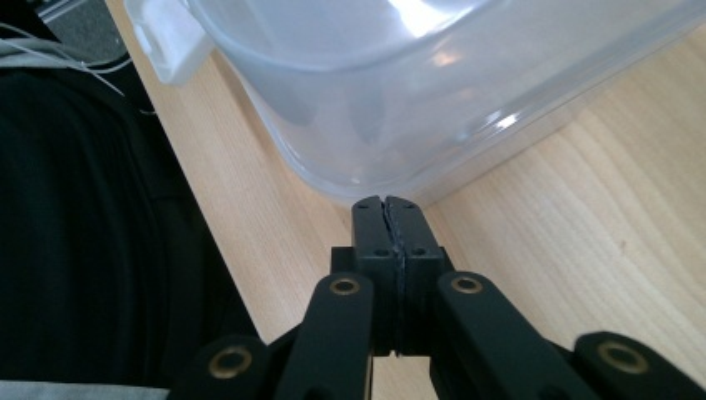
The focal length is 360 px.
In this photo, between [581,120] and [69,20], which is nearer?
[581,120]

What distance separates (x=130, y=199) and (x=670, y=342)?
35.5 cm

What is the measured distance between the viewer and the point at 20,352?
0.647 feet

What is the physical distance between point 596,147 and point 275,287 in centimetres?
22.2

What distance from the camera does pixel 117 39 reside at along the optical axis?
40.80 inches

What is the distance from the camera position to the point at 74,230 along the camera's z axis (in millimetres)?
230

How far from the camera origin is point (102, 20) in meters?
1.05

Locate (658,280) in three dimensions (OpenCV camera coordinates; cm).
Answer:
(17.6, 4.7, 20.7)

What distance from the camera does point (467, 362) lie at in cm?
5.7

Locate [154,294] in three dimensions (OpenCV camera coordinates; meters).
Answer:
(-0.141, 0.067, 0.256)

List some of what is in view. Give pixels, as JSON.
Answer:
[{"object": "box", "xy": [417, 82]}]

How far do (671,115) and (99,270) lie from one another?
1.240ft

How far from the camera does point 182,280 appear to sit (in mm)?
275

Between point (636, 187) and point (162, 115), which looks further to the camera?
point (162, 115)

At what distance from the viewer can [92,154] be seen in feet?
0.86

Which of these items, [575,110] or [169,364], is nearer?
[575,110]

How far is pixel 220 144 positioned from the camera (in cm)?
25.9

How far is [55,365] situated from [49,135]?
0.15m
